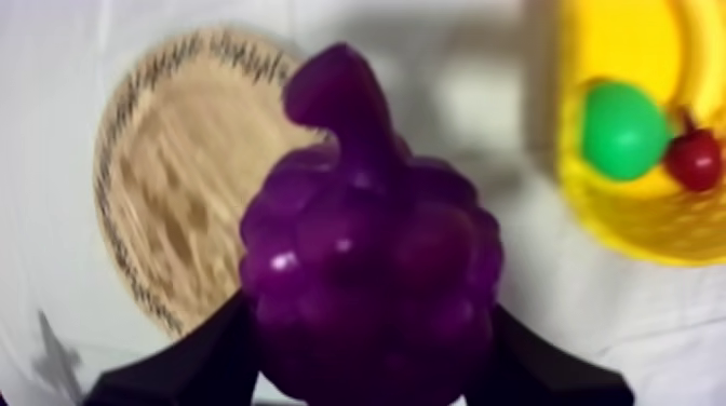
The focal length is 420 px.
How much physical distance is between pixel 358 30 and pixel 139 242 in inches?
11.61

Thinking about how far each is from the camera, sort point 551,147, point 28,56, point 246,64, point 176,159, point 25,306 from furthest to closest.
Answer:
point 25,306 > point 28,56 > point 176,159 > point 246,64 > point 551,147

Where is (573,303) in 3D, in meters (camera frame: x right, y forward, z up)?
(0.156, 0.298, -0.078)

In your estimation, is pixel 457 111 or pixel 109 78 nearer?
pixel 457 111

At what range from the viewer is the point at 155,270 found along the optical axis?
381 mm

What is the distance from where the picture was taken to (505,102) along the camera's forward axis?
0.916 feet

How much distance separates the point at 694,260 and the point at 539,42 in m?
0.178

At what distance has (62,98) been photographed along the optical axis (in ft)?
1.218

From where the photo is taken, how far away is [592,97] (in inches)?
8.89

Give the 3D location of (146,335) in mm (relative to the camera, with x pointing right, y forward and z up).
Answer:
(-262, 413, -150)

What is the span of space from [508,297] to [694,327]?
0.182 m

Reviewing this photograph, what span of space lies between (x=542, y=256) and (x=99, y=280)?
0.469 m

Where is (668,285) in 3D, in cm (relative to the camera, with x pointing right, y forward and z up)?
(23.9, 27.7, -6.6)

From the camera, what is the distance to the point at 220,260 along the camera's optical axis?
1.180 ft

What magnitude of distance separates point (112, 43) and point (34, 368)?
24.26 inches

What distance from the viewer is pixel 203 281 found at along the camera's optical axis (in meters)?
0.370

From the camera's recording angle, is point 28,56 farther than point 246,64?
Yes

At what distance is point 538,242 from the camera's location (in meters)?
0.295

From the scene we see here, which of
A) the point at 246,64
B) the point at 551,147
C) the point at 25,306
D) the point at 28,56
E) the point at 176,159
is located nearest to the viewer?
the point at 551,147

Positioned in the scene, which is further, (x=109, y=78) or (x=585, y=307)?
(x=109, y=78)

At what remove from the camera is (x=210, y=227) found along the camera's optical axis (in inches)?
13.95

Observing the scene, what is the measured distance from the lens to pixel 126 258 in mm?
386

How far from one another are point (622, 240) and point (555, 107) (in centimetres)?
12.4
